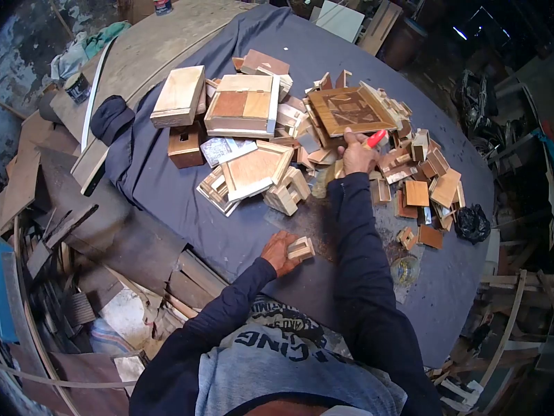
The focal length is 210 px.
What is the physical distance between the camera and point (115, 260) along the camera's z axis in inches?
32.56

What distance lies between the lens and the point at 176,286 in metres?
1.042

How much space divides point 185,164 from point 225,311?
387 millimetres

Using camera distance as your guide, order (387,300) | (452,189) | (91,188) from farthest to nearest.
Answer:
1. (452,189)
2. (91,188)
3. (387,300)

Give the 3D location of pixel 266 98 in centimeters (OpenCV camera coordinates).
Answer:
(-2.8, -28.1, 49.4)

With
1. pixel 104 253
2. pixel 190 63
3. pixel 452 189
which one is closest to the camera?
pixel 452 189

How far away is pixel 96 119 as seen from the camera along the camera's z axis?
0.489 metres

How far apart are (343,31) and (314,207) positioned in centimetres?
186.3

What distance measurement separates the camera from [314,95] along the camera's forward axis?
19.07 inches

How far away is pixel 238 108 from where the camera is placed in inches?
18.61

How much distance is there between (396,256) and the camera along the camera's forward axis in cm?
61.8

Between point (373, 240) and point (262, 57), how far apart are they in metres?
0.703

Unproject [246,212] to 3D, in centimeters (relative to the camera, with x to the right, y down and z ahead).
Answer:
(-8.2, 1.3, 57.4)

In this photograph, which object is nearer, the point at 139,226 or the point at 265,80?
the point at 265,80

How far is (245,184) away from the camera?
0.482 metres

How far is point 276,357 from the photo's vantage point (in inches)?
8.83

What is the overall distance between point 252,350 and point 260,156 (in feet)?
1.380

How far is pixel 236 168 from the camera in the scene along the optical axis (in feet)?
1.692

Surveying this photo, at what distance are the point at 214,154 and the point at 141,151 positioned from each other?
0.866 ft

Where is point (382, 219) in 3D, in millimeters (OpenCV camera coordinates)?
(348, 36, 641)

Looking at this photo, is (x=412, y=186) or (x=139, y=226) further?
(x=139, y=226)

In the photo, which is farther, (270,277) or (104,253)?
(104,253)

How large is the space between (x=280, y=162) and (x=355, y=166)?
0.631 feet
